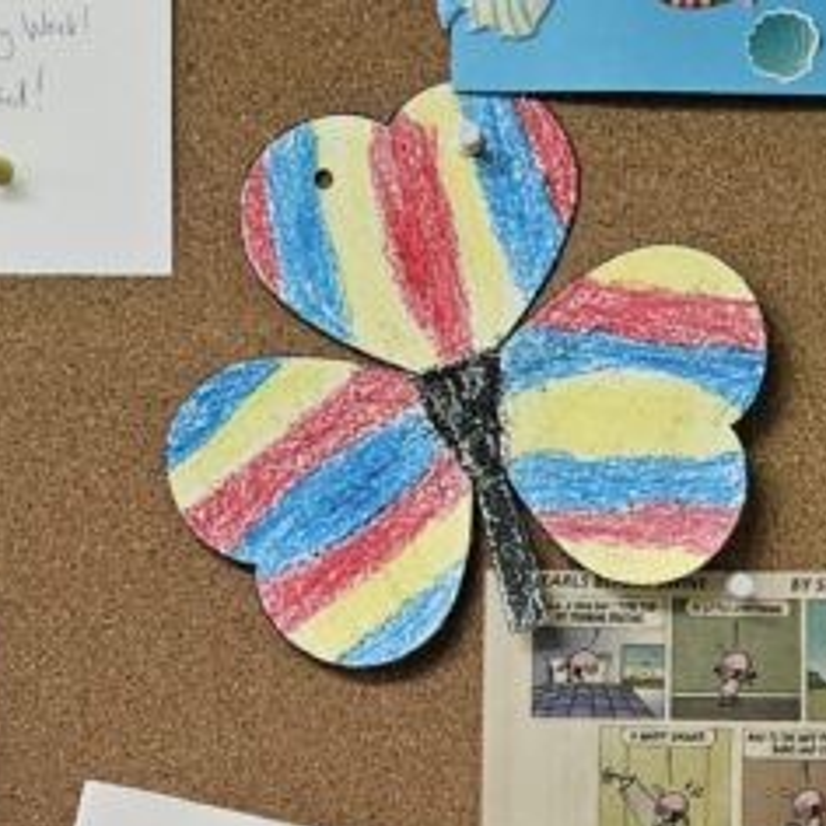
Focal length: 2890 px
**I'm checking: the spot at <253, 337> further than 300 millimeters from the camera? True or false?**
true

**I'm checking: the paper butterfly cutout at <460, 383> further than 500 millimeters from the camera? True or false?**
true

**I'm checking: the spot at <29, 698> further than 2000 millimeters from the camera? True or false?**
false

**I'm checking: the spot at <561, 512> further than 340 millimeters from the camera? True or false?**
true

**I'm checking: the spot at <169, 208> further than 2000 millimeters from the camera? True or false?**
false

